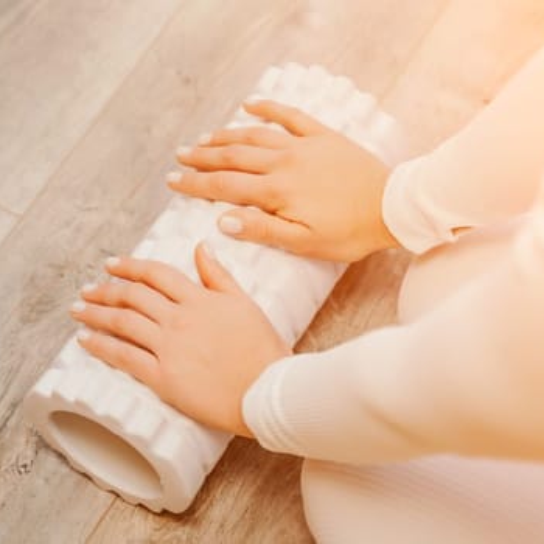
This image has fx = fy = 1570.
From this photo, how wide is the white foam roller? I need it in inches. ~4.7 inches
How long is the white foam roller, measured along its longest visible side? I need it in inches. ~12.2 inches
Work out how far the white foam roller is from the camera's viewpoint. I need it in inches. ~40.3 inches
